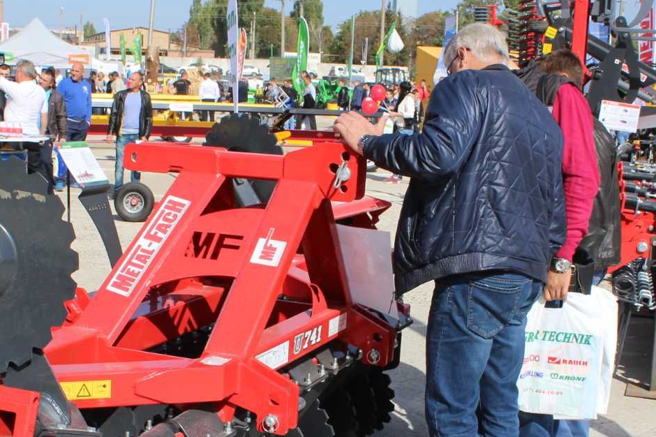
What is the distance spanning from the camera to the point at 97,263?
29.8 ft

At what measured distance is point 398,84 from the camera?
2566 centimetres

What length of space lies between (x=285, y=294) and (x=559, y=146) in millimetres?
1498

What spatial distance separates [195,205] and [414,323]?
12.6ft

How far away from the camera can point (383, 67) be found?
1500 inches

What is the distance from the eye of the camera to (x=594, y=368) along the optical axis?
3.96 metres

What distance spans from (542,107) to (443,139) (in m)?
0.45

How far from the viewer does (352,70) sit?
49942 millimetres

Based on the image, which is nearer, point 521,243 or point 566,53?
point 521,243

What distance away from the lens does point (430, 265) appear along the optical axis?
343 centimetres

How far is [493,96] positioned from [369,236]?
123cm

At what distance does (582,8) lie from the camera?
6795 mm

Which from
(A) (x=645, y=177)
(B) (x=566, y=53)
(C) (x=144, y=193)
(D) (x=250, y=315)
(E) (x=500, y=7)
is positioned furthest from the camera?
(C) (x=144, y=193)

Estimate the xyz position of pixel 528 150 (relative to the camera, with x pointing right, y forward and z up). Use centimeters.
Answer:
(65, 344, 22)

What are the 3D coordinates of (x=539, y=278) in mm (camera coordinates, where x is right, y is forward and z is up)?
(697, 3475, -198)

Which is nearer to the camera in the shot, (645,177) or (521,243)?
(521,243)

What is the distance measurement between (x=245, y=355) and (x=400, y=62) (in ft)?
226

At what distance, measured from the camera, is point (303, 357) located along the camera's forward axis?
3881 millimetres

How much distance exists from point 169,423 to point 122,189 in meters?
8.86

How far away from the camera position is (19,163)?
249 cm

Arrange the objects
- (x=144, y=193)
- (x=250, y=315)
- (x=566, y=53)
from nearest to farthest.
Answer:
(x=250, y=315) < (x=566, y=53) < (x=144, y=193)

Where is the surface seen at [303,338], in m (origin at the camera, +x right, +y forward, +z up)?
(-0.09, 3.74, -0.43)

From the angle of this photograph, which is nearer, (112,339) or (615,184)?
(112,339)
